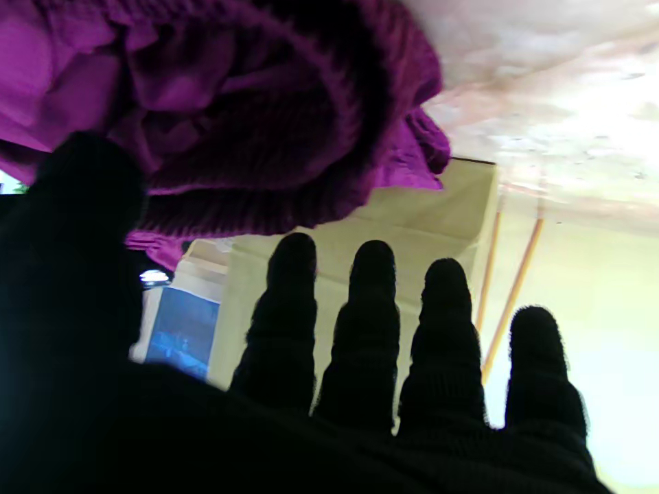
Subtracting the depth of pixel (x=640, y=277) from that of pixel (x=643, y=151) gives -14.2 in.
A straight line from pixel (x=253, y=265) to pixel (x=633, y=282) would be 22.3 in long.
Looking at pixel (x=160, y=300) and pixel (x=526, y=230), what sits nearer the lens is pixel (x=526, y=230).
